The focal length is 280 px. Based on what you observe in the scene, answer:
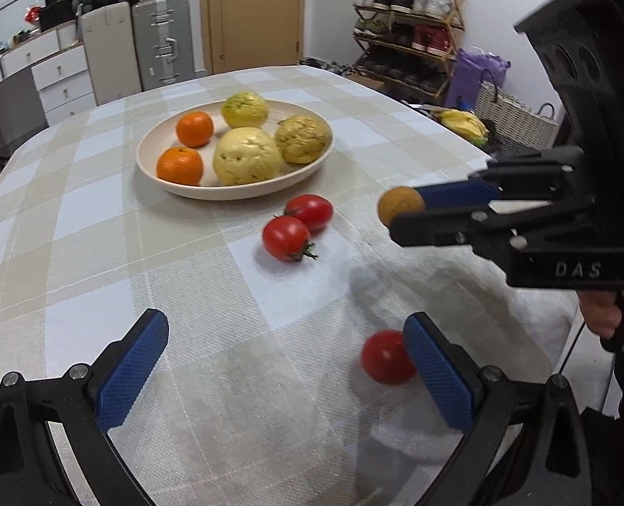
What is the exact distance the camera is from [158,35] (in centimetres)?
119.7

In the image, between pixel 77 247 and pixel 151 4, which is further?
pixel 151 4

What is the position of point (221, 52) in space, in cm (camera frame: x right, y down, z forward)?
(-87.3, -201.3, 221.4)

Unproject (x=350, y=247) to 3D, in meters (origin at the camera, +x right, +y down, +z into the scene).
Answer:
(0.026, -0.004, 0.193)

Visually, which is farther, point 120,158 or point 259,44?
point 259,44

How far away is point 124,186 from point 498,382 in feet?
0.998

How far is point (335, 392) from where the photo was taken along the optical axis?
12.9cm

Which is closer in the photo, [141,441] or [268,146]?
[141,441]

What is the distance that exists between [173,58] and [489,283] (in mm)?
2064

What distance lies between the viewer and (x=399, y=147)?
0.992ft

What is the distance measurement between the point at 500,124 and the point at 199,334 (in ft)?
4.275

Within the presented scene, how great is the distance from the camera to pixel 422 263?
191 mm

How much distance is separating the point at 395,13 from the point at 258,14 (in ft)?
5.265

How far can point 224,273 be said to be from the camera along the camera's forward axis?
0.561 ft

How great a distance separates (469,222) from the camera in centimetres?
10.2

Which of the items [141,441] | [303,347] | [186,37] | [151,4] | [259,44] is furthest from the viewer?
[259,44]

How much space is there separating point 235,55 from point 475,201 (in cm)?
310.3

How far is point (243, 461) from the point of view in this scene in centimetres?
10.0

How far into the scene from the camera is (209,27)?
6.324ft

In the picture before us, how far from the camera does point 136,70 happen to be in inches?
51.05

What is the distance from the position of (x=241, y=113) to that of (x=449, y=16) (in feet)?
5.754

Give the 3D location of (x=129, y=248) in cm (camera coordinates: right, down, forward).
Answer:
(-13.3, -0.1, 17.7)

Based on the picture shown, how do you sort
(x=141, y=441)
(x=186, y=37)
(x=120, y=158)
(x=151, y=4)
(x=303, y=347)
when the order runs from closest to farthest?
(x=141, y=441), (x=303, y=347), (x=120, y=158), (x=151, y=4), (x=186, y=37)
